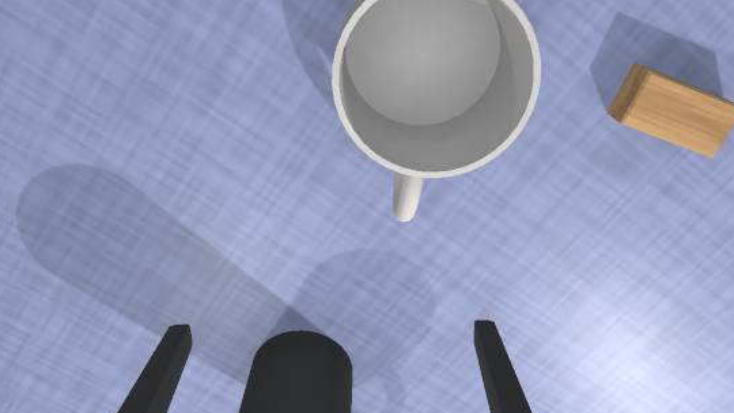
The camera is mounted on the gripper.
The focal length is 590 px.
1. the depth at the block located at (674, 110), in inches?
12.3in
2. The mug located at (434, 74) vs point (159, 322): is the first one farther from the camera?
No
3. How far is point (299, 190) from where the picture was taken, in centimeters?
35.7cm
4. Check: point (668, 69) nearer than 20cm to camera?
No
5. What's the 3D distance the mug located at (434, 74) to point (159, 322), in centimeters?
24.2cm
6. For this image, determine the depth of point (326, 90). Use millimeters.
331mm
